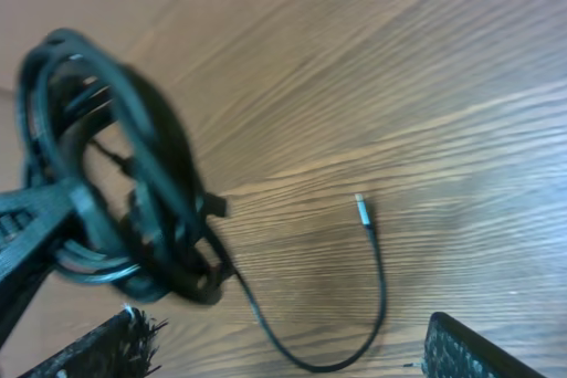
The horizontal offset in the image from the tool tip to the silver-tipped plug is 6.1 centimetres right.
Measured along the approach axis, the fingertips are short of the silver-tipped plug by 23.2 centimetres.
